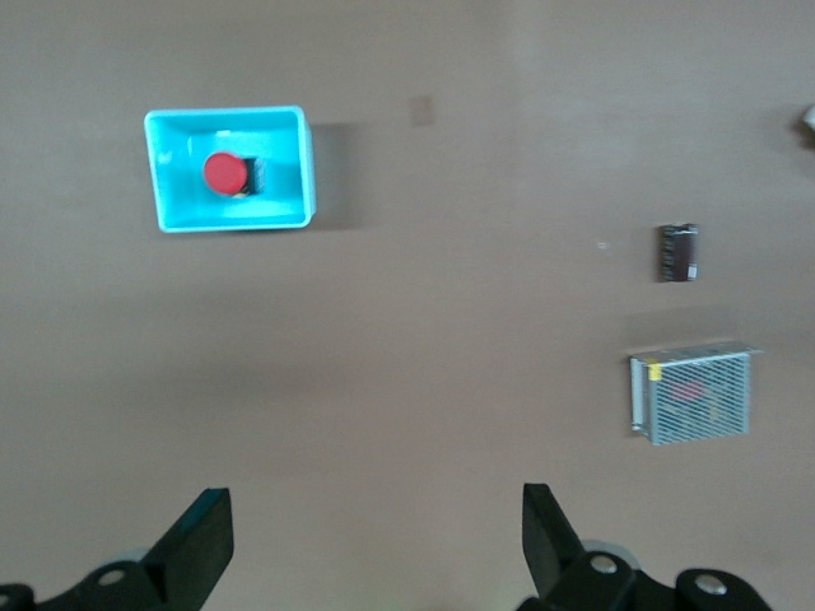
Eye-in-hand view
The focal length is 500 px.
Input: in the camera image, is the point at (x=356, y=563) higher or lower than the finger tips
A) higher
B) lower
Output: B
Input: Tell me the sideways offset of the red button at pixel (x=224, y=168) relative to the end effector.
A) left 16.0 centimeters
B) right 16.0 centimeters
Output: A
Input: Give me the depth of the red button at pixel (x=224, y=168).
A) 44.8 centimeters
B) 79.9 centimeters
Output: A
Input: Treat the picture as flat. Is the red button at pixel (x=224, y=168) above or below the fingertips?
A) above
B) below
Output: A
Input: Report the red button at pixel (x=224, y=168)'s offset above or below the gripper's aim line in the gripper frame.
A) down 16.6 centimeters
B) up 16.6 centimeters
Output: B
